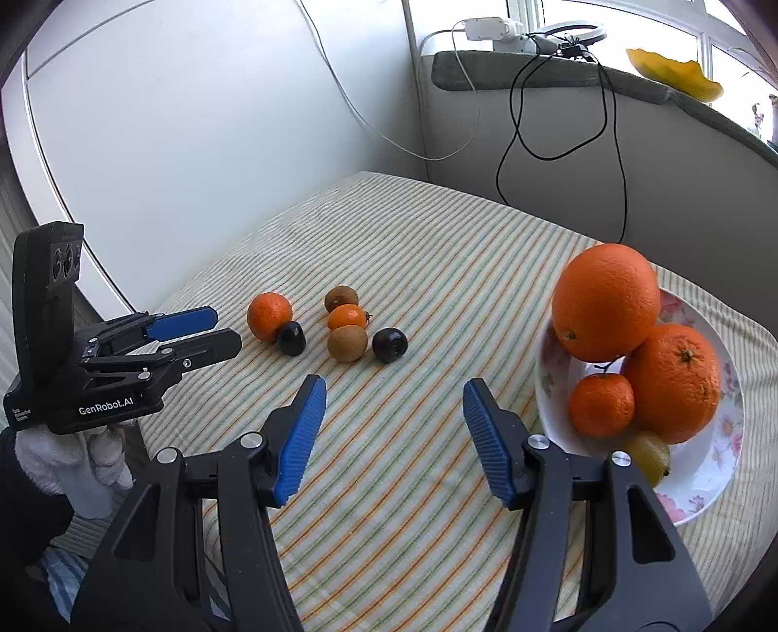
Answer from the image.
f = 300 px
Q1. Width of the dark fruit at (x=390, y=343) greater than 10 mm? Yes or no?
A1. yes

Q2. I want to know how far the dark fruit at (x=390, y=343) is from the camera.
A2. 194 mm

